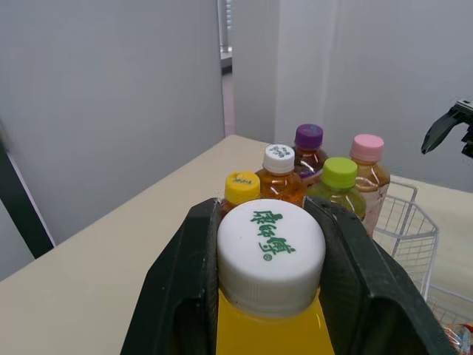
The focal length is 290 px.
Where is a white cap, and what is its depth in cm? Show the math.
Pixel: (270, 242)
Edges: (271, 200), (271, 317)
Apparent span = 317 - 200 = 117 px
Actual span ≈ 3.3 cm
Distance = focal length * actual span / apparent span = 290 * 3.3 / 117 = 8.2 cm
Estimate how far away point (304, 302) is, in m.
0.08
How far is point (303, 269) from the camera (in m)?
0.07
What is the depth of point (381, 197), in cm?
31.7
